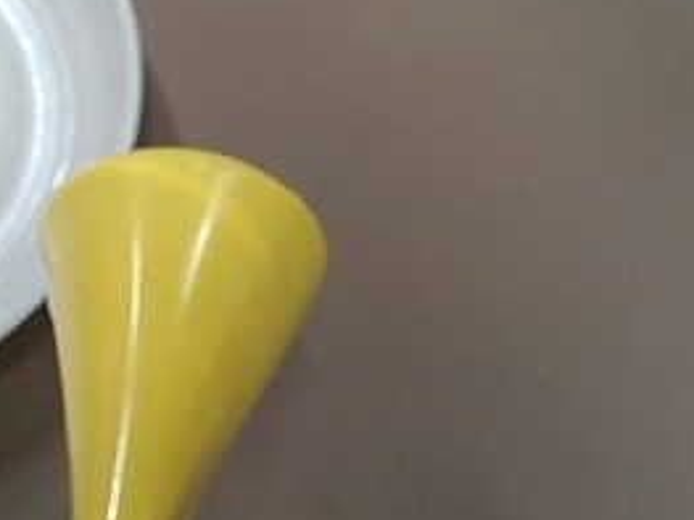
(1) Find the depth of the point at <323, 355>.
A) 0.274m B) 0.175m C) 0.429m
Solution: A) 0.274m
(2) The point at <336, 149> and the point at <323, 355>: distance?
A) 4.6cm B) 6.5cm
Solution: B) 6.5cm
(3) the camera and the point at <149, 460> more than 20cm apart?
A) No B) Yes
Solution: A) No
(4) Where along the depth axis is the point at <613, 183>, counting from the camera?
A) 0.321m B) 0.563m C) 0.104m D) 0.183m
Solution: A) 0.321m
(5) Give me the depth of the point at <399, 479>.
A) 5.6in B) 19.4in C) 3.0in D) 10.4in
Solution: D) 10.4in
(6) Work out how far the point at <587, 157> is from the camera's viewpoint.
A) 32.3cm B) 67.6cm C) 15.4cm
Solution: A) 32.3cm
